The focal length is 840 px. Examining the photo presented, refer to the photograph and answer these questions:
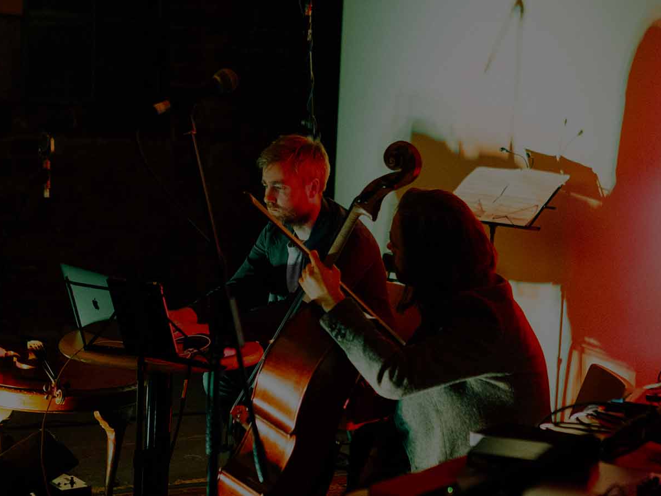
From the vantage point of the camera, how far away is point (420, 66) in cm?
466

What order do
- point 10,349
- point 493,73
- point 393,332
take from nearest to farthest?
1. point 393,332
2. point 10,349
3. point 493,73

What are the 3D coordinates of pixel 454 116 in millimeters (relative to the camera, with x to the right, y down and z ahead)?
(637, -677, 4349)

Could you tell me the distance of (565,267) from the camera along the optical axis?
3623mm

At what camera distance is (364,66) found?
5305 millimetres

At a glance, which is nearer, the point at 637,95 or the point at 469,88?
the point at 637,95

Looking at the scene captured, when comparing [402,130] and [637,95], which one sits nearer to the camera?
[637,95]

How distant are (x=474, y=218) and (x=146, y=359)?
0.96 m

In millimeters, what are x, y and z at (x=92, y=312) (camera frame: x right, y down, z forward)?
(-698, 190, 2479)

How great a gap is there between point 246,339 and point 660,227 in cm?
157

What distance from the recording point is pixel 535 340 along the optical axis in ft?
6.63

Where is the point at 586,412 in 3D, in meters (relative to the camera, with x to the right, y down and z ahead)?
(0.57, 0.36, 1.87)

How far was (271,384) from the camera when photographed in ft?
8.04

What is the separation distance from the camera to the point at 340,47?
225 inches

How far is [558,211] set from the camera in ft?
12.0

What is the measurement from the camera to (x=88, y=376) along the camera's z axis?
284cm

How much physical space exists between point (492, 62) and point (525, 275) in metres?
1.03

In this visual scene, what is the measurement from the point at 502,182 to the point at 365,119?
6.68 feet

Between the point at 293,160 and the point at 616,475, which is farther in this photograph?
the point at 293,160

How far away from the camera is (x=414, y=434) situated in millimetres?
2159

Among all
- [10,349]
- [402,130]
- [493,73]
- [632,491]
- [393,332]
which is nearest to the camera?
[632,491]

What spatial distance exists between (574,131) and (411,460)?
6.09ft

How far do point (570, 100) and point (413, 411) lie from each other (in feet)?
6.28
